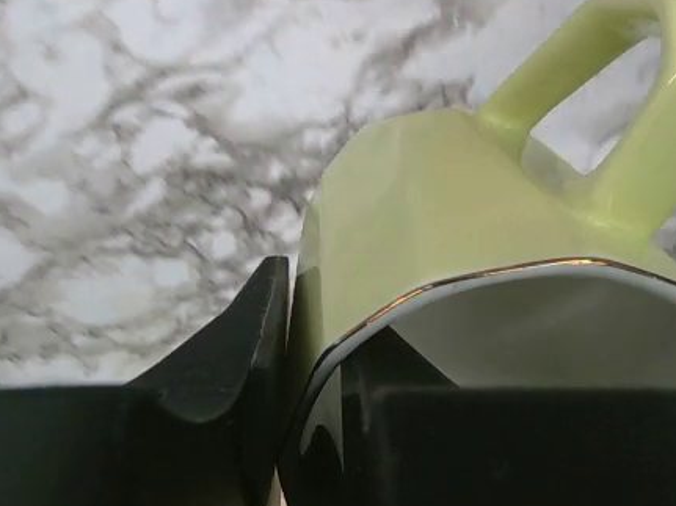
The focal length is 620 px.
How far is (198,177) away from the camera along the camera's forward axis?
0.475 metres

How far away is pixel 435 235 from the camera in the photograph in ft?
0.324

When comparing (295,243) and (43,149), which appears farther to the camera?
(43,149)

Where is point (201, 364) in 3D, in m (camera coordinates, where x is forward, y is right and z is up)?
(0.084, -0.018, -0.015)

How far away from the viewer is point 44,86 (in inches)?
19.89

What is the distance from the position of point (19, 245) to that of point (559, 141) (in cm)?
42.3

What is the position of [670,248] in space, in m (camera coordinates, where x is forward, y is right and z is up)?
(0.416, 0.229, 0.003)

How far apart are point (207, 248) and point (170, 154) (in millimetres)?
82

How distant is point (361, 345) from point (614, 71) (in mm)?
424

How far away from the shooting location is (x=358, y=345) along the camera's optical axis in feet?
0.298

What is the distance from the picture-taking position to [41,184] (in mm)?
494

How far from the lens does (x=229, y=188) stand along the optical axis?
1.542 feet

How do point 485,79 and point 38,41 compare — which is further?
point 38,41

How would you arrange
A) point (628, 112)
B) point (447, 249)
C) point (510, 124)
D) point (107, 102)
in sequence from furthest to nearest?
1. point (107, 102)
2. point (628, 112)
3. point (510, 124)
4. point (447, 249)

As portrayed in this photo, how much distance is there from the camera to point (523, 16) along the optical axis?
452mm

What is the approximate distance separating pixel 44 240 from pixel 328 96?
0.824 ft

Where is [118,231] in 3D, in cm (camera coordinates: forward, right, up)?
(48.0, -17.0, 1.8)

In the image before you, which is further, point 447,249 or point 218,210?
point 218,210

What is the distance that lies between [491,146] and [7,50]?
1.698ft

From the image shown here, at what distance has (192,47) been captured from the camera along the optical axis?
1.605ft

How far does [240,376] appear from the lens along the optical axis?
0.078 m

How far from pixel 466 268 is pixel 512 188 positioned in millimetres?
27

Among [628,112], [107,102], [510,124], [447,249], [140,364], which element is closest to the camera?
[447,249]
